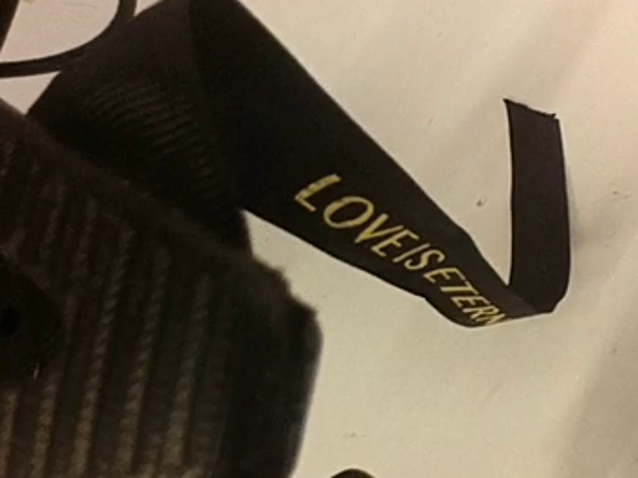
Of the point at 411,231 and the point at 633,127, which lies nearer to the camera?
The point at 411,231
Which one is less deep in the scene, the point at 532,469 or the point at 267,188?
The point at 267,188
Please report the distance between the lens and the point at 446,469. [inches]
8.9 in
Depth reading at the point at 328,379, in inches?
11.1 in
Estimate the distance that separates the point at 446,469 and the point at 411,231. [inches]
6.3 in
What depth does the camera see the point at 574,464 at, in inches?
7.8 in
